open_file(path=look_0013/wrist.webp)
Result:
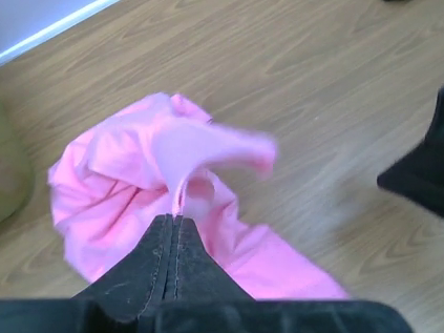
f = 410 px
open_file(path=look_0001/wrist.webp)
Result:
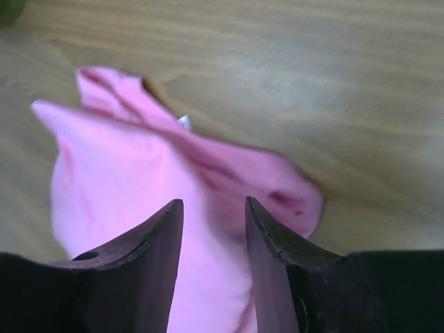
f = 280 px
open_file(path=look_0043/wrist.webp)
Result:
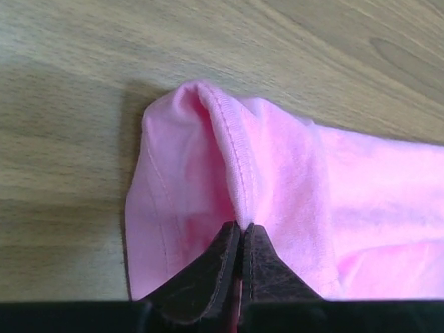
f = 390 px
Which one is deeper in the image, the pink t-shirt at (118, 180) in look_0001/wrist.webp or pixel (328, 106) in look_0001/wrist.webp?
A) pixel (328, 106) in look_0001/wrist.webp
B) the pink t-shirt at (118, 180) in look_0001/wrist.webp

B)

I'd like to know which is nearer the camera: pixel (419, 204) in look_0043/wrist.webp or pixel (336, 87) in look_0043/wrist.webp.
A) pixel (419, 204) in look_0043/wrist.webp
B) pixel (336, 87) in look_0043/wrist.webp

B)

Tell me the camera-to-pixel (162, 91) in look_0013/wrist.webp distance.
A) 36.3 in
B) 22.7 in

B)

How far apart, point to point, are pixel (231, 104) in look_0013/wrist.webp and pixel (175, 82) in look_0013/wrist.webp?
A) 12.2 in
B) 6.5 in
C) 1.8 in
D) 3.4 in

D)

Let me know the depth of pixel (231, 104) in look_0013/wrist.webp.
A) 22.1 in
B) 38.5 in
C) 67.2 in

A)

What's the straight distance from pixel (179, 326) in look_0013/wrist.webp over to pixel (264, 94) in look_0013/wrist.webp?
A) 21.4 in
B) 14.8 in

A)

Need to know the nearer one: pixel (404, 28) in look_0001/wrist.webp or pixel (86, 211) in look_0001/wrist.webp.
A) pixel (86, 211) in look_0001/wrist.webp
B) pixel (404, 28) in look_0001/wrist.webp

B)

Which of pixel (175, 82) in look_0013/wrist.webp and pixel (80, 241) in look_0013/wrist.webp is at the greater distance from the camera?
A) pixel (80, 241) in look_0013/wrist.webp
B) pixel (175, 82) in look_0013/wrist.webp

B)

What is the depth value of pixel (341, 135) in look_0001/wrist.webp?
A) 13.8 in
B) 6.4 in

B)

